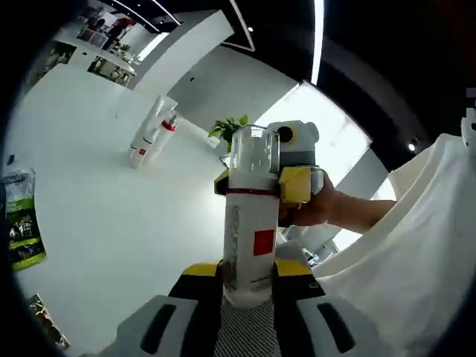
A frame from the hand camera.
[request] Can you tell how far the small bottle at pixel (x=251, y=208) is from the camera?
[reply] About 92 mm.
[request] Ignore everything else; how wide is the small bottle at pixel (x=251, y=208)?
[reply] I'd put it at 33 mm.
